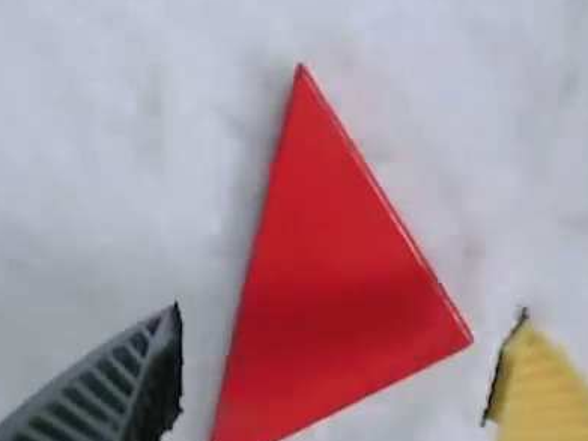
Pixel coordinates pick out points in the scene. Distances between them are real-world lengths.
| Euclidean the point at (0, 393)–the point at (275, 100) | 97 millimeters. |
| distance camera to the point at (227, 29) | 137 millimeters. |
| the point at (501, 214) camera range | 145 millimeters. |
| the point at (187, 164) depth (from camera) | 144 millimeters. |
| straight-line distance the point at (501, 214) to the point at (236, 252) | 55 millimeters. |
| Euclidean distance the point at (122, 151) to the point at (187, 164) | 14 millimeters. |
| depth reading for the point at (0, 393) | 160 millimeters. |
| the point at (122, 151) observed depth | 144 millimeters. |
